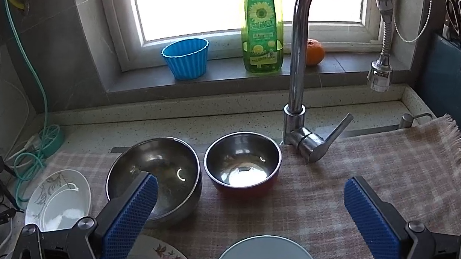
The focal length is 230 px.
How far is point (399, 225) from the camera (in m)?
0.07
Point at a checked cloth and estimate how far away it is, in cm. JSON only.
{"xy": [379, 173], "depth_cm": 33.9}
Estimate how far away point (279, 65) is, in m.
0.52
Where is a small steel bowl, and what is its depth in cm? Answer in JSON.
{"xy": [242, 168], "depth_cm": 35.9}
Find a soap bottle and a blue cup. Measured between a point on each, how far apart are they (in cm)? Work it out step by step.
Soap bottle: at (261, 19), depth ≈ 44.1 cm
Blue cup: at (186, 59), depth ≈ 47.8 cm
Difference in the image plane ≈ 17.5 cm
Depth difference = 47.8 − 44.1 = 3.7 cm
Total distance = √(difference in the image plane² + depth difference²) = √(17.5² + 3.7²) = 17.9 cm
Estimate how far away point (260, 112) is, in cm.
54.7
